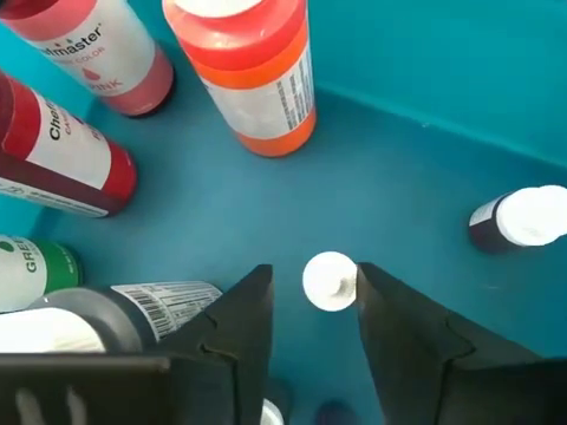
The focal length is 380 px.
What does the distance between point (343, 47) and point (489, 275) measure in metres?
0.10

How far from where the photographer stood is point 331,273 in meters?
0.11

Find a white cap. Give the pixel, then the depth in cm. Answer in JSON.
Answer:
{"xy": [522, 221], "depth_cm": 11.8}

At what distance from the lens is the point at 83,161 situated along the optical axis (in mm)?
131

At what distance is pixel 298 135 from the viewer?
0.500 feet

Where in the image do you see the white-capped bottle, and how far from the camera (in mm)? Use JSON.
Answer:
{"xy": [328, 283], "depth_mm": 114}

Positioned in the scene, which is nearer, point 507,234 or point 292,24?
point 292,24

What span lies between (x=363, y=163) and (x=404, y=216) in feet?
0.09

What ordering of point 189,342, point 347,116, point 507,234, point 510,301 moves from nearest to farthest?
point 189,342 → point 507,234 → point 510,301 → point 347,116

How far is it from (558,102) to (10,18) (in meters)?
0.17

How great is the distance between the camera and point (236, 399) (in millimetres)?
63

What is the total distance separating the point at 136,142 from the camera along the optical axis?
0.581 ft

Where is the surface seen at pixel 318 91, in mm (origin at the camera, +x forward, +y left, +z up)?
(171, -15, 54)

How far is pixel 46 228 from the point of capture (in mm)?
172

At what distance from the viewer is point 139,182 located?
0.17 m

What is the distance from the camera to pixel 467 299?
0.487 ft

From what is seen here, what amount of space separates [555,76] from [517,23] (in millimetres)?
24

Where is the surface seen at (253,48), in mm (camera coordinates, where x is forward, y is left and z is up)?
(92, 7, 39)

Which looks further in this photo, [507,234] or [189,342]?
[507,234]
